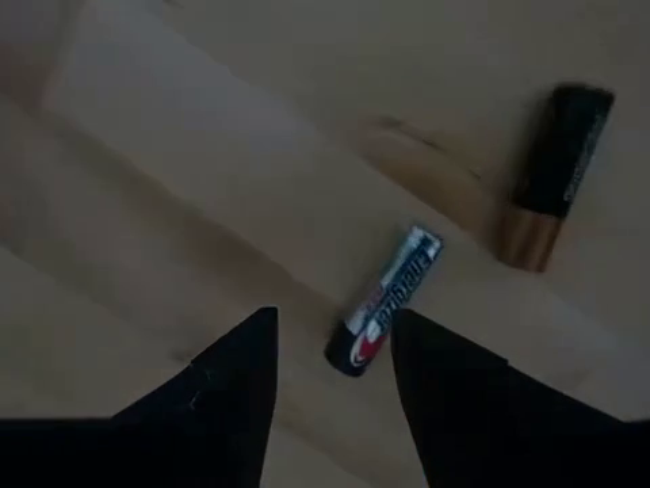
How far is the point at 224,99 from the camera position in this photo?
0.416 feet

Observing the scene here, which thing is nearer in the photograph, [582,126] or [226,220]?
[582,126]

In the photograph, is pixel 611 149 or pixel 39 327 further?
pixel 39 327

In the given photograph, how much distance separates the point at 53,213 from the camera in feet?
0.456

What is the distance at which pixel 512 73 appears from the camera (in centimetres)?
12.1

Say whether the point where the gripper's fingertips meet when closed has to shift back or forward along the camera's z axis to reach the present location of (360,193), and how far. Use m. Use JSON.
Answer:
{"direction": "forward", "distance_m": 0.022}

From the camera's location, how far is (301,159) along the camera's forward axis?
0.130 m

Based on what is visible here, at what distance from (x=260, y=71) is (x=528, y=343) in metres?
0.116

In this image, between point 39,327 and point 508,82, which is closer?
point 508,82

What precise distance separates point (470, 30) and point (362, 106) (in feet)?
0.111

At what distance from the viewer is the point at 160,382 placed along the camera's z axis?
0.153m

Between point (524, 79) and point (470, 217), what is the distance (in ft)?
0.129

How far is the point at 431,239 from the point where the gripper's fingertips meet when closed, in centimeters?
4.1

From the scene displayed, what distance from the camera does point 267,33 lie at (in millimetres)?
121

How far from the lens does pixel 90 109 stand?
12.9 cm

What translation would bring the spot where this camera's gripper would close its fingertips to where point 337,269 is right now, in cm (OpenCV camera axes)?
(0.0, -1.1, 2.8)

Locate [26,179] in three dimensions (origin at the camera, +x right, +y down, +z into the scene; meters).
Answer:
(-0.097, -0.021, 0.136)

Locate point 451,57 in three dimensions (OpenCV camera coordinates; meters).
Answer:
(0.034, -0.050, 0.121)

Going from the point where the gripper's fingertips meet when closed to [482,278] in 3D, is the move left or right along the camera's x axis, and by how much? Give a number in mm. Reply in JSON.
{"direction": "right", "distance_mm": 44}

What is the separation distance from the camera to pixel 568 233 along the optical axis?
0.131 m

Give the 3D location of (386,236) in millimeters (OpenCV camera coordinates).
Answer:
(18, -2, 134)

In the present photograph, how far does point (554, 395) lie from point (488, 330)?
7.7 centimetres

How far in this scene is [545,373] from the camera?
0.143 m

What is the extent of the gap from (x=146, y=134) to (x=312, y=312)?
0.248 ft

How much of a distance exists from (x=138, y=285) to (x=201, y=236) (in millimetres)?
29
